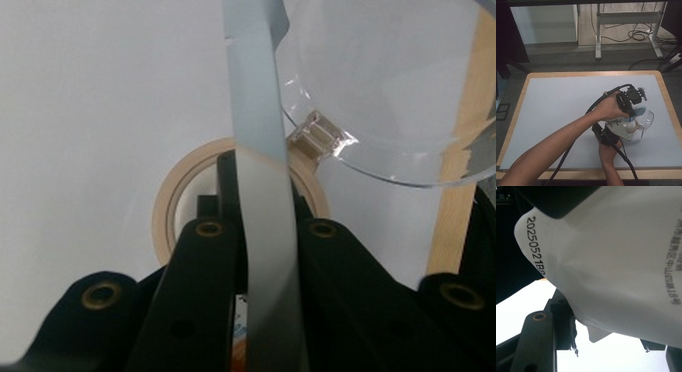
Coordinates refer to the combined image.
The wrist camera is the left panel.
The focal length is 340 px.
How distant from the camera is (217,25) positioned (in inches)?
10.04

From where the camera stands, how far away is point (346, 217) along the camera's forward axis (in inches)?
9.86

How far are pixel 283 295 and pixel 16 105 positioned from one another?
25.3cm

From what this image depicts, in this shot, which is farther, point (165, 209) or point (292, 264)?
point (165, 209)

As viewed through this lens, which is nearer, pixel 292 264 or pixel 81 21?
pixel 292 264

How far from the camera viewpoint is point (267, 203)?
0.081 meters

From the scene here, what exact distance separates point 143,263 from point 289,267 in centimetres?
18.2

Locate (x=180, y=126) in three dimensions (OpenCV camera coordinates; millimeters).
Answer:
(-50, -44, 245)

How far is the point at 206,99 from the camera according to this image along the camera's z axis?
24.8 centimetres

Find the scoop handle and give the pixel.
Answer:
(261,155)

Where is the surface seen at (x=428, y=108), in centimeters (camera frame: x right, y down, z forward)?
(13.7, -5.8, 26.4)

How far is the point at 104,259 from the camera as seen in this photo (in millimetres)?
231

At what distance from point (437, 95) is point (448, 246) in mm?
116

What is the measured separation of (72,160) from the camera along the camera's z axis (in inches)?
9.26

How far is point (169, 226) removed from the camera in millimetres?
147

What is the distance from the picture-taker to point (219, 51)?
253 mm

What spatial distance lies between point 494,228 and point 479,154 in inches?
12.58

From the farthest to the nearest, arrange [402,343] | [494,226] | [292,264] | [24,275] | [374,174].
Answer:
[494,226], [24,275], [374,174], [292,264], [402,343]
